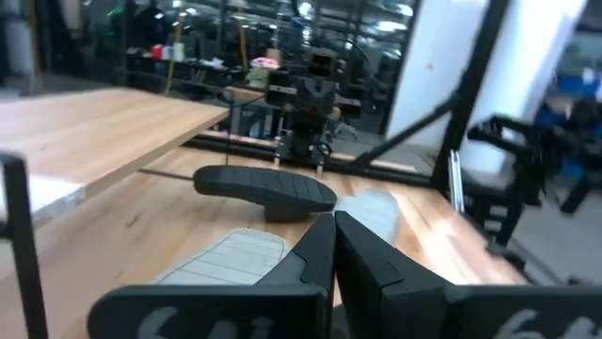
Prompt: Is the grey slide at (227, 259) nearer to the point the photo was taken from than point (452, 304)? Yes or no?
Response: no

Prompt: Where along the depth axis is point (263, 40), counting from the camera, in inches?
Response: ~177.5 in

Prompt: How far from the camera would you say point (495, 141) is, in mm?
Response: ~779 mm

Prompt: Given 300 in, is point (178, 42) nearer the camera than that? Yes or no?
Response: yes

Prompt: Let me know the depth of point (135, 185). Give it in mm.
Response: ~511 mm

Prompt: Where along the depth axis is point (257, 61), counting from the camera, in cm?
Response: ~236.7 cm

